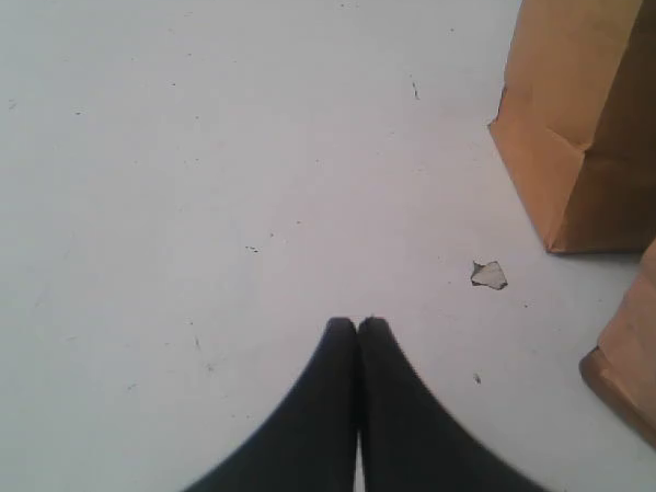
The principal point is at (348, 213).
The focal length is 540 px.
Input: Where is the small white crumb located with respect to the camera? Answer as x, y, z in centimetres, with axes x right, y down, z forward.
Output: (8.1, 3.5, 31.4)
